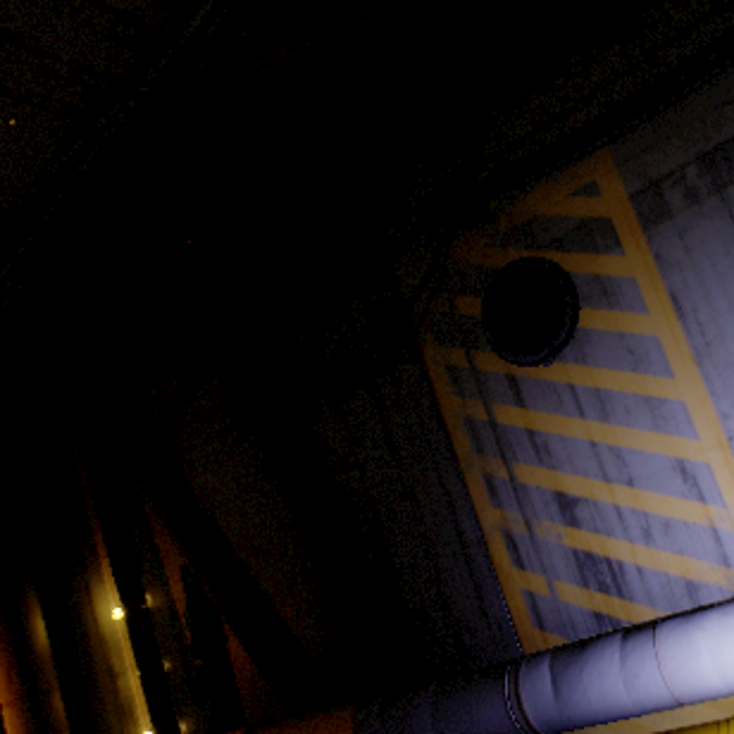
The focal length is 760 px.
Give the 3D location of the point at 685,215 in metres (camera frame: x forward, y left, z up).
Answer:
(5.09, -2.23, 1.04)

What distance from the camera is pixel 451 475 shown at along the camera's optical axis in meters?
6.20

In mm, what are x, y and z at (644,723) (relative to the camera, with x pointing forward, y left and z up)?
(5038, -2004, -2569)

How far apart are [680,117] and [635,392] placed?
6.31ft

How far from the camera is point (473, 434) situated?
20.0 ft

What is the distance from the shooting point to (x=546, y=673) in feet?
14.2

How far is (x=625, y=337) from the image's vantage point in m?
5.31

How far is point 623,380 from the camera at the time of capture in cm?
531

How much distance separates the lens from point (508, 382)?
5.91 meters

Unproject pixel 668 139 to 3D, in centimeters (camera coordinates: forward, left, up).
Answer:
(520, -214, 158)

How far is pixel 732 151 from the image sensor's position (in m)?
4.91

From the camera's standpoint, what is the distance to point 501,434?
592cm

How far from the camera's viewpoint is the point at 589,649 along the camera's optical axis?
4.21 meters
